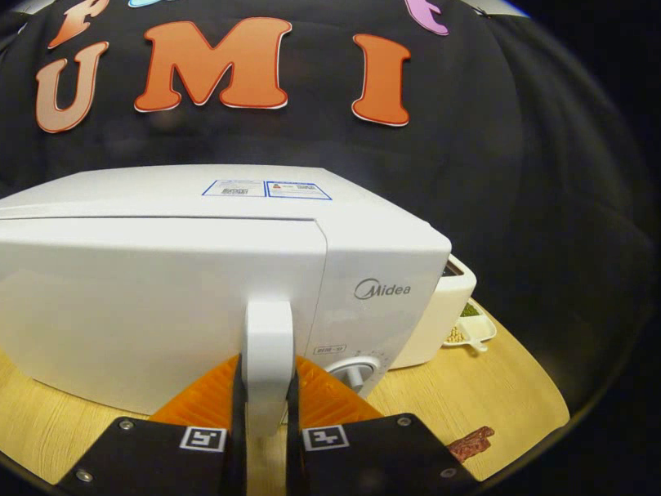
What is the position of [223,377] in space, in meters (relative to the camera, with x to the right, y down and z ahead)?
(-0.046, 0.069, 0.103)

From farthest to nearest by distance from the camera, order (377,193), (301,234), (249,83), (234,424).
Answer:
(377,193) → (249,83) → (301,234) → (234,424)

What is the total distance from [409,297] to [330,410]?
7.4 centimetres

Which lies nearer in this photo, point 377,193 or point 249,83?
point 249,83

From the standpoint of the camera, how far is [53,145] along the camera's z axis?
366mm

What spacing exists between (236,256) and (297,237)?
0.086ft

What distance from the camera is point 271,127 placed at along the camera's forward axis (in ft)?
1.675

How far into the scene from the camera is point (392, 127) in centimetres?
56.7

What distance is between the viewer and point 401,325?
145 millimetres

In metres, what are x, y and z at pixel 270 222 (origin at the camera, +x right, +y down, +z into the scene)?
(-0.027, -0.013, 0.118)

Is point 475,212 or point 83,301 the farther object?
point 475,212

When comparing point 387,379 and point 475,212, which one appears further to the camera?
point 475,212

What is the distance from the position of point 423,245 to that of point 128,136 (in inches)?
25.77

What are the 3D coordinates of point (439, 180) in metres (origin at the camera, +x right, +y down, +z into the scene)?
(0.302, -0.200, 0.662)

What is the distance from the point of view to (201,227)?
0.103 metres

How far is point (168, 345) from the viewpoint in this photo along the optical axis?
0.117 m

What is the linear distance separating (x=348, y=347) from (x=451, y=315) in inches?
7.41

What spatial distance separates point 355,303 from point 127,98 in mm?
676

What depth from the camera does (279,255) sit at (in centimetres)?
10.4

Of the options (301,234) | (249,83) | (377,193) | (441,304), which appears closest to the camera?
(301,234)

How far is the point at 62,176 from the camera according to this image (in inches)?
16.49

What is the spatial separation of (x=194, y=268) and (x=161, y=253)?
0.015 metres

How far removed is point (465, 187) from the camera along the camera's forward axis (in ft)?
2.259
